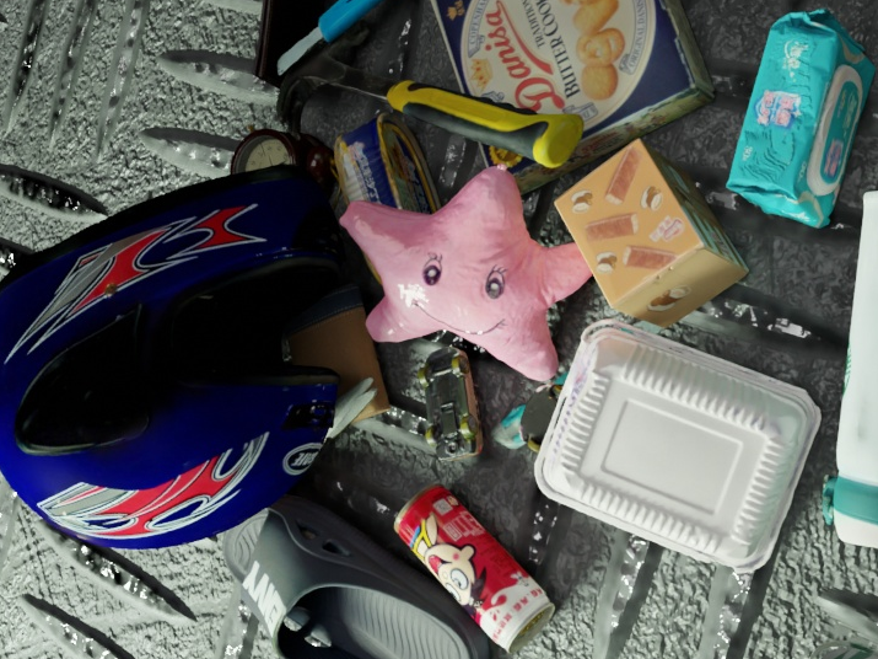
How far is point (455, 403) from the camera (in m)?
0.89
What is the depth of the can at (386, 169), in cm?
93.1
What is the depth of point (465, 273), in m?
0.80
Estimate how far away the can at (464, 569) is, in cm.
87.2
